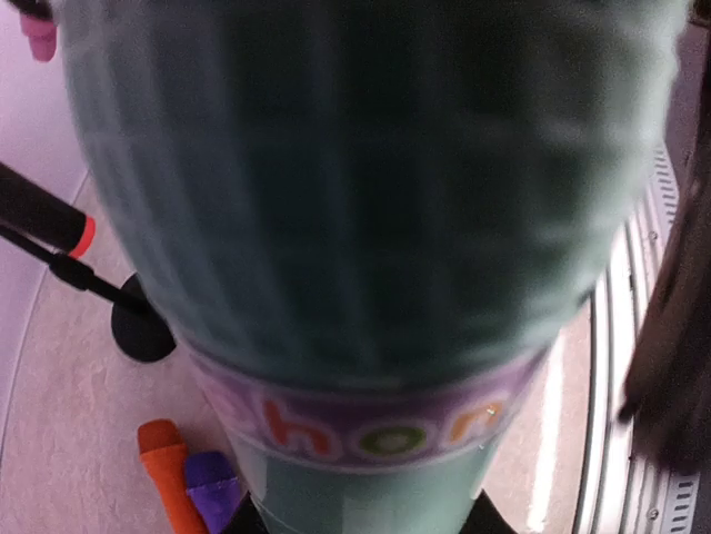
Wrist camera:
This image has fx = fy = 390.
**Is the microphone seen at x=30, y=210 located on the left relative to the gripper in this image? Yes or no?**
Yes

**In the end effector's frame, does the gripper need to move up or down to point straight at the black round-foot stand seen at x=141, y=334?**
Down

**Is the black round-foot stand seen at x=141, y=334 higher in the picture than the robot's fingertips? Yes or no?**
Yes

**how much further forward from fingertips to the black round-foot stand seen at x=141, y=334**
245 mm

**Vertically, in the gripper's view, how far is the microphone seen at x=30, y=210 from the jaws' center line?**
37 mm up

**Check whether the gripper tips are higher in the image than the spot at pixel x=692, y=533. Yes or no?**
Yes

